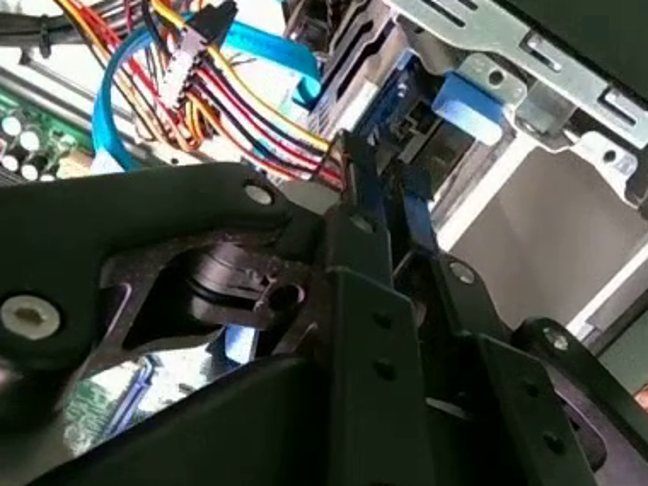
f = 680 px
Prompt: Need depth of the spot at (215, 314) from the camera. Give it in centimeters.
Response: 11.1

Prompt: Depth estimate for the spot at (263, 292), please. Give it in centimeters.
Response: 11.2

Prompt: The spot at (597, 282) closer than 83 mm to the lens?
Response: no

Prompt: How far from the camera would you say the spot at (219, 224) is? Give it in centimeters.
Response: 10.0

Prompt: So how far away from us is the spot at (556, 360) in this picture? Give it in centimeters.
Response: 11.3

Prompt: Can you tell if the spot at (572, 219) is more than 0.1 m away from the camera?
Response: yes

